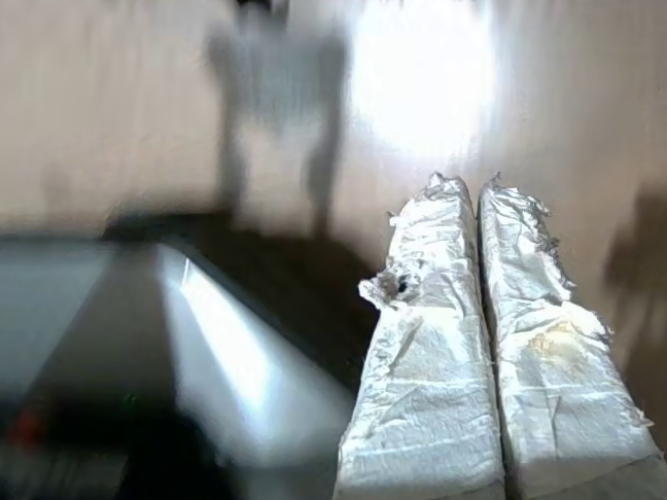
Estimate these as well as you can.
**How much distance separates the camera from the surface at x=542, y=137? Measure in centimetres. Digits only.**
56.9

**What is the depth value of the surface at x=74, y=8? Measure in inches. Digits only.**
26.8

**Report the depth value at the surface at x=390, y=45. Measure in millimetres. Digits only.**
595

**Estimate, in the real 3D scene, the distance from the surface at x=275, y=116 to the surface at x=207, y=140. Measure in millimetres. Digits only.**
75

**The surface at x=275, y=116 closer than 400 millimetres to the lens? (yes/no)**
No.

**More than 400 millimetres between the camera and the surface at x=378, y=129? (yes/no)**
Yes.

